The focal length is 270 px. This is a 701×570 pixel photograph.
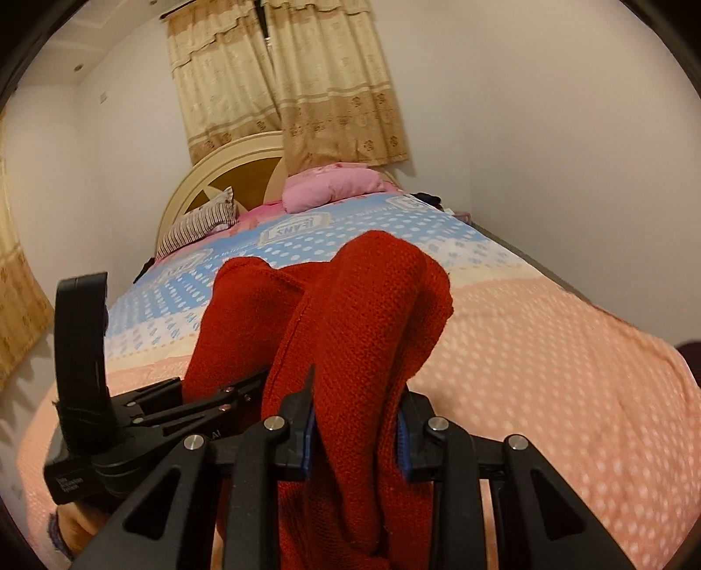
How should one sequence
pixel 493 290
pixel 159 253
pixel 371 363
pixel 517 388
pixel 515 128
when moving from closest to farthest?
pixel 371 363
pixel 517 388
pixel 493 290
pixel 515 128
pixel 159 253

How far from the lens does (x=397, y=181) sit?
1837 millimetres

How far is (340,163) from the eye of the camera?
158.9cm

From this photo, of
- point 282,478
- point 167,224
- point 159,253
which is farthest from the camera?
point 167,224

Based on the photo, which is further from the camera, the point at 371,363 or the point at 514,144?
the point at 514,144

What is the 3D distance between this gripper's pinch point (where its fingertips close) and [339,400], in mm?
45

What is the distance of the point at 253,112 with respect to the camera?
1.428 m

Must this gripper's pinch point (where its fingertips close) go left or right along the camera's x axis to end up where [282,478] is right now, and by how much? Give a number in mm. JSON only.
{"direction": "left", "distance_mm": 21}

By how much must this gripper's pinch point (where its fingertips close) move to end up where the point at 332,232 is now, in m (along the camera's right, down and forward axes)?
(-0.065, -0.267, 0.763)

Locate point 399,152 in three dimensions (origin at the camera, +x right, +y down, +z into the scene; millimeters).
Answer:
(342, -1054, 1696)

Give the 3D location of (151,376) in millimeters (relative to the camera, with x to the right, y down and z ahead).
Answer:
(-431, 163, 448)

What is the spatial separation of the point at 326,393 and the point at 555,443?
0.271 metres

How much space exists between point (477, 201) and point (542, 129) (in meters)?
0.927

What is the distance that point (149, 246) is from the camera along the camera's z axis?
1.726m

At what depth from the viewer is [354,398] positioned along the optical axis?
0.084m

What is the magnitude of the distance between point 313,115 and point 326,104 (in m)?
0.114

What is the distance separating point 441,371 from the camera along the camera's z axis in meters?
0.320

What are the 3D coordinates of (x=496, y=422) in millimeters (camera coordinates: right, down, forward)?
(155, 130, 238)

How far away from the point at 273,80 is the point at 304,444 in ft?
6.668

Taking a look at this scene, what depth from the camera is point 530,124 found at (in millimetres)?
967

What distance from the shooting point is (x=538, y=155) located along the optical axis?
1024 mm

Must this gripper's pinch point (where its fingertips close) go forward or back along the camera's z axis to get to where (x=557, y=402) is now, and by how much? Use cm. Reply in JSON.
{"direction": "forward", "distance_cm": 10.1}

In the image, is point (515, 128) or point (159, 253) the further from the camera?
point (159, 253)

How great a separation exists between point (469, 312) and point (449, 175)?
1.827 meters

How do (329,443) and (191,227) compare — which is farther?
(191,227)

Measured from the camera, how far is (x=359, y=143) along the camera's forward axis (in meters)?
1.608

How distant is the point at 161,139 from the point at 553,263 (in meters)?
2.771
